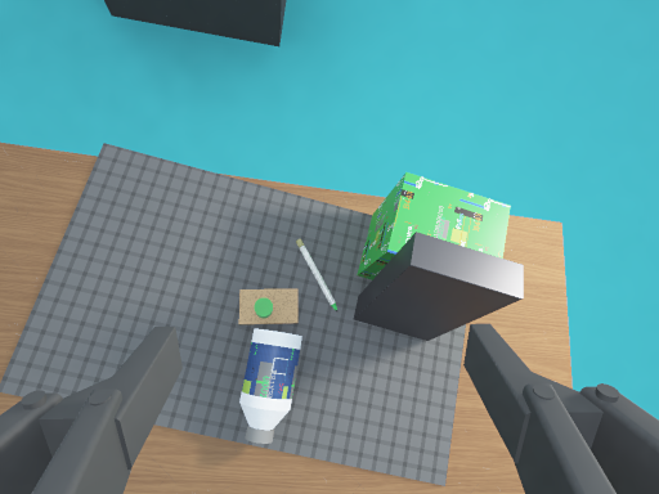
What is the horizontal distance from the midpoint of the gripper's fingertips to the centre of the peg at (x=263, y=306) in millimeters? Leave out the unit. 49
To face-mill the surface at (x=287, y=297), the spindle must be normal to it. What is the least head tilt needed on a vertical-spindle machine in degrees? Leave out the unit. 0
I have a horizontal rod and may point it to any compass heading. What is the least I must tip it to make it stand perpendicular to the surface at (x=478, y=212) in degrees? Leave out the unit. 90
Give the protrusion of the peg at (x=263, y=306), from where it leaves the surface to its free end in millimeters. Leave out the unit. 36
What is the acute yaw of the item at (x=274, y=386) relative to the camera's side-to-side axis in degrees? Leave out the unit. 81
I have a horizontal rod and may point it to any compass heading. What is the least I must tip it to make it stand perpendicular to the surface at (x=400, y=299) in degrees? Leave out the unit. 10
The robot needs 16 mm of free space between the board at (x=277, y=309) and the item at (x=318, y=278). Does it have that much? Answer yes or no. Yes.
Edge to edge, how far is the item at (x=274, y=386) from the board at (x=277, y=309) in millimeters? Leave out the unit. 7
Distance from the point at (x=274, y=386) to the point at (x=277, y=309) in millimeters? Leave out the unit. 97
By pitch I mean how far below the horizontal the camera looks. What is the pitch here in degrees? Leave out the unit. 74
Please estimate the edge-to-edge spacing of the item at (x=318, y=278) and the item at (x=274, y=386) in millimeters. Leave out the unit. 57
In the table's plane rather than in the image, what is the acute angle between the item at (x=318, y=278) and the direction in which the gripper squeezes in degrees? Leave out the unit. 61
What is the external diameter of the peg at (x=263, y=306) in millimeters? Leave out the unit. 21
